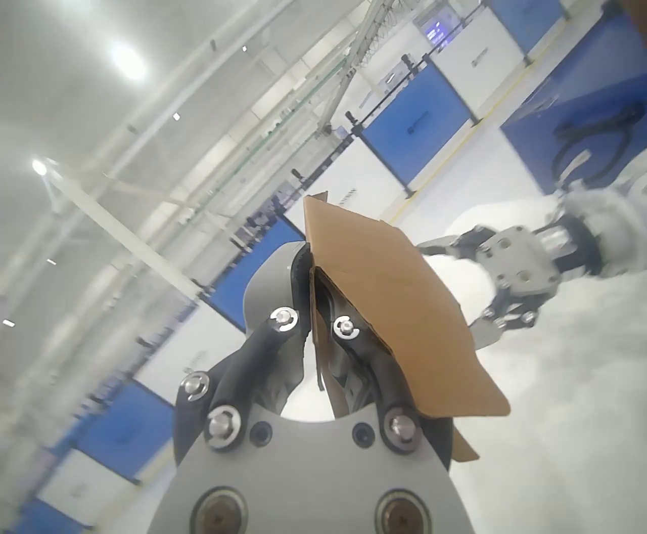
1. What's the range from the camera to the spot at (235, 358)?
I'd estimate 7.6 centimeters.
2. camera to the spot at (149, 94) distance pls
Looks like 355.6 centimeters.
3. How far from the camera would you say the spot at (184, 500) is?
It's 4.8 centimeters away.
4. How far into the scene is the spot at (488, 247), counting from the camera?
I'd say 23.8 centimeters.
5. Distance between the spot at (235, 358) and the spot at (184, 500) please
Estimated: 3.5 centimeters.
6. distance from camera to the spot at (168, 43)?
The camera is 324.2 centimeters from the spot at (168, 43).
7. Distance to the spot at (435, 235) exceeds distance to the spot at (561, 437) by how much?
About 191.0 centimeters.
